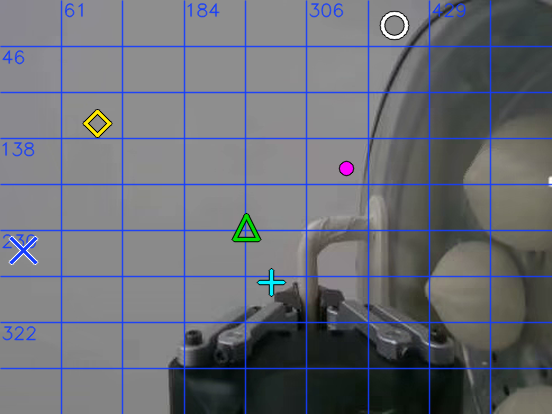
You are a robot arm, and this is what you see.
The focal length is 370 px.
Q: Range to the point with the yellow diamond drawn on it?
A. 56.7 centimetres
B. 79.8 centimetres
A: A
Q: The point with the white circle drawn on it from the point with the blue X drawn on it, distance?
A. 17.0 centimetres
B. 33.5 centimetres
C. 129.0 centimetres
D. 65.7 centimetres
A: D
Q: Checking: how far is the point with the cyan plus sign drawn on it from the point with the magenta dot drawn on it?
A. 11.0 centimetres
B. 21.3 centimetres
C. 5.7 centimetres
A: B
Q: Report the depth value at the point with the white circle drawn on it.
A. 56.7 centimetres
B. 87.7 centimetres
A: A
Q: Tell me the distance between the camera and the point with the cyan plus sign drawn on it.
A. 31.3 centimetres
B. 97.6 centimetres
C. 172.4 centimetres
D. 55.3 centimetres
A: D
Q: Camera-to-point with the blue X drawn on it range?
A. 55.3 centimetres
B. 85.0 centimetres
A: A
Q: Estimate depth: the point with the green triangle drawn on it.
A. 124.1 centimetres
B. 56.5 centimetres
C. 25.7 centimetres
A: B
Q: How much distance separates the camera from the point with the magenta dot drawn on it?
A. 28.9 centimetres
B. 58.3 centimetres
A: B
